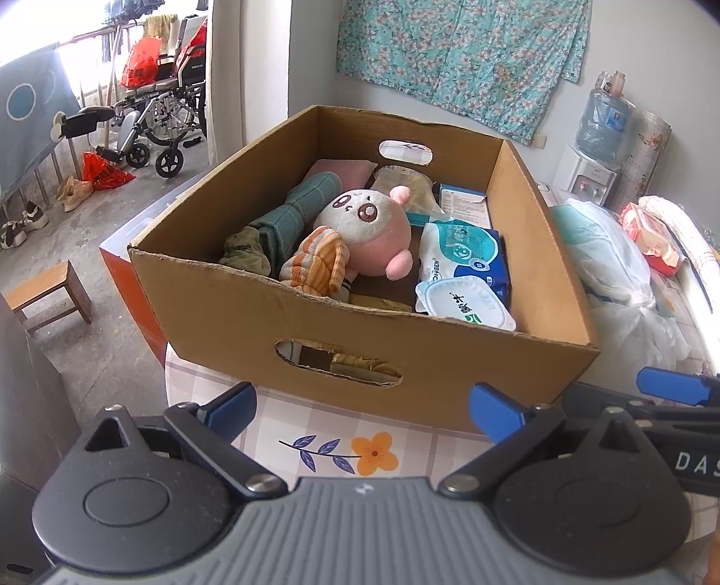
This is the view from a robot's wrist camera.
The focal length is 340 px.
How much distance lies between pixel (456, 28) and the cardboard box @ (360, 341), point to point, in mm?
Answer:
1948 millimetres
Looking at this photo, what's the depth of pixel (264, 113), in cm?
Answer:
140.0 centimetres
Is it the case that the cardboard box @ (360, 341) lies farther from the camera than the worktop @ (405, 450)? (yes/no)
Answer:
no
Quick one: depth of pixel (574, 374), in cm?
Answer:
16.4 centimetres
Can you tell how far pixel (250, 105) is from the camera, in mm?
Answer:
1378 millimetres
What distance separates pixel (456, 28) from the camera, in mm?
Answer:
1293 millimetres
